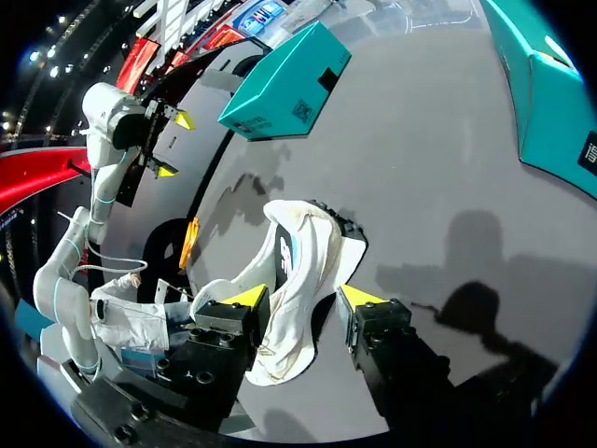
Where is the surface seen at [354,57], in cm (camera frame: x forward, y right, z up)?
(39.3, 14.0, 42.3)

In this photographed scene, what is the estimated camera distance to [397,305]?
7.9cm

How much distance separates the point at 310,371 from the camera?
0.720ft

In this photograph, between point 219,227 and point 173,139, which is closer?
point 219,227

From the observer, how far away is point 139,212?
1866 millimetres

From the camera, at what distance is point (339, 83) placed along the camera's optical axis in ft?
1.311

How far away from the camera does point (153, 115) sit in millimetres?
245

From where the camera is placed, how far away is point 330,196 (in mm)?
306

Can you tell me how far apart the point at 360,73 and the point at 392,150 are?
25.7 centimetres

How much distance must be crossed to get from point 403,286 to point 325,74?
457 mm

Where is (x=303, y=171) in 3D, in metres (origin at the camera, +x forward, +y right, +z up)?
(0.378, 0.001, 0.085)

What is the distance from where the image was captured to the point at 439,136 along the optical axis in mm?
200

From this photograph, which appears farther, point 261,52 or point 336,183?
point 261,52

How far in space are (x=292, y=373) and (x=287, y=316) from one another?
11.2cm

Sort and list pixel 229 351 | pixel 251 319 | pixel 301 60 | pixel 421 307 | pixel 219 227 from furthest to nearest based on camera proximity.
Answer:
1. pixel 219 227
2. pixel 301 60
3. pixel 421 307
4. pixel 251 319
5. pixel 229 351

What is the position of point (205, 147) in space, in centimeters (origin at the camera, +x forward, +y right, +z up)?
(223.2, -125.1, 86.6)

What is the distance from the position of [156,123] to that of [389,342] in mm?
431

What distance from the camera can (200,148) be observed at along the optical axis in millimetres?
2190

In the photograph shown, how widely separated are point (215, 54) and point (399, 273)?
9.916 feet

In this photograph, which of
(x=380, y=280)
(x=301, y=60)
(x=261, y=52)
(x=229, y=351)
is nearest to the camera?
(x=229, y=351)

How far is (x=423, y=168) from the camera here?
0.209m

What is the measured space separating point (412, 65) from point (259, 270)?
1.456ft

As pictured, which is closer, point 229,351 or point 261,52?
point 229,351
